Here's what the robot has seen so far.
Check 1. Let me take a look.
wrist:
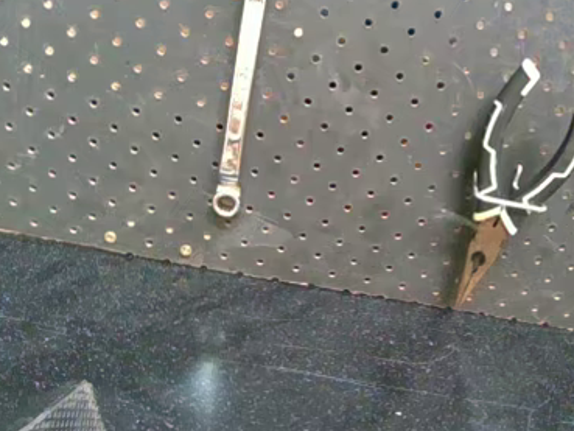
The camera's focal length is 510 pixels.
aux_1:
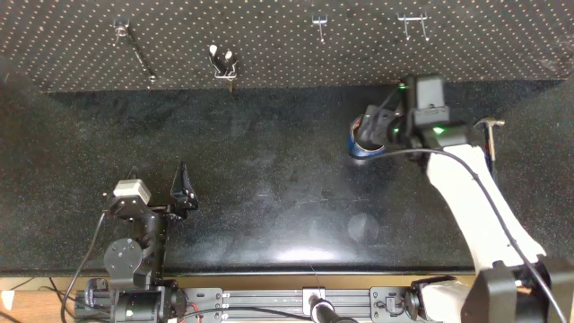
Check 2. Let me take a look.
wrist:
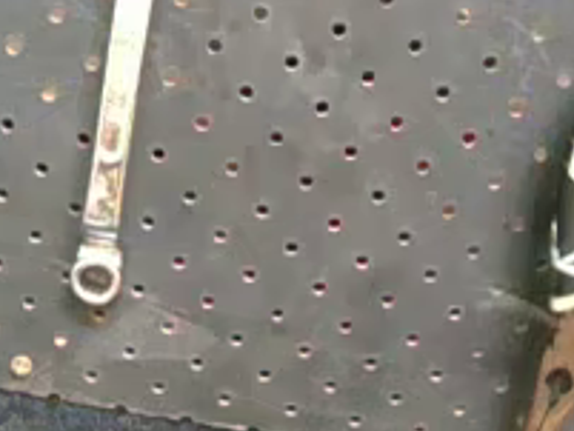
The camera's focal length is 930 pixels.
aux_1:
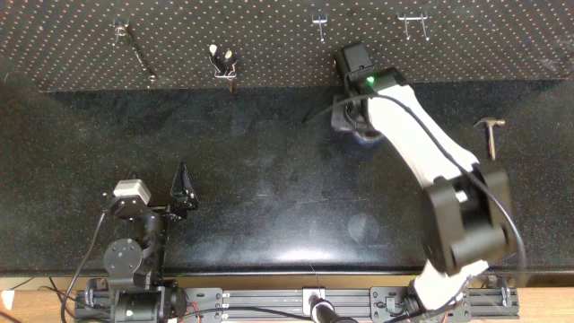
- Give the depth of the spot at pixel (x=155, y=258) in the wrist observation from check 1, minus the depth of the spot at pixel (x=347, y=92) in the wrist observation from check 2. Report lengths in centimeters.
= 4.9
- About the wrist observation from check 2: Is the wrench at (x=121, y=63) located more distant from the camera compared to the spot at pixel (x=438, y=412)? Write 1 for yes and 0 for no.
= 0
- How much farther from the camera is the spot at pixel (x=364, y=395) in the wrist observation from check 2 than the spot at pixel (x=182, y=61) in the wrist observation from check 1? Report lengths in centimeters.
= 4.6
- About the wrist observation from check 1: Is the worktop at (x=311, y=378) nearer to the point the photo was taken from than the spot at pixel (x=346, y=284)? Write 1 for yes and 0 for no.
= 1
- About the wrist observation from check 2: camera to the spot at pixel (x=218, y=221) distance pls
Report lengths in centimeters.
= 33.0
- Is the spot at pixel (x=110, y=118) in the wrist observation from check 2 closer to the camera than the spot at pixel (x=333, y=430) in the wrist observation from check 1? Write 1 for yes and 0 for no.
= 0
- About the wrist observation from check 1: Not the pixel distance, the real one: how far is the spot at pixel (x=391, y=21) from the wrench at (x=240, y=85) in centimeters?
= 9.5
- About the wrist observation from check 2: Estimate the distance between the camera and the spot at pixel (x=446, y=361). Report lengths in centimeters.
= 34.8
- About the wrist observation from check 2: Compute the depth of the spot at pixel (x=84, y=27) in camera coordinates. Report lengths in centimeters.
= 30.8
